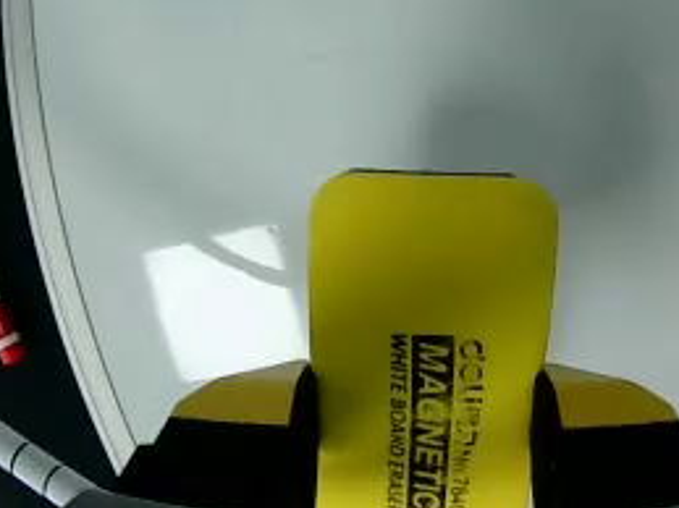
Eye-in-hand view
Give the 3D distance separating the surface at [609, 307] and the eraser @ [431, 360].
12.1 cm
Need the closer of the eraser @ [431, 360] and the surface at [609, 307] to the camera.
the eraser @ [431, 360]
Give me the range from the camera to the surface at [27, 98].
20.2 cm
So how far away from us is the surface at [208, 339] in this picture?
21.3 cm
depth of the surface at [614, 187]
18.9 cm
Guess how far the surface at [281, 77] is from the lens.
19.1 cm
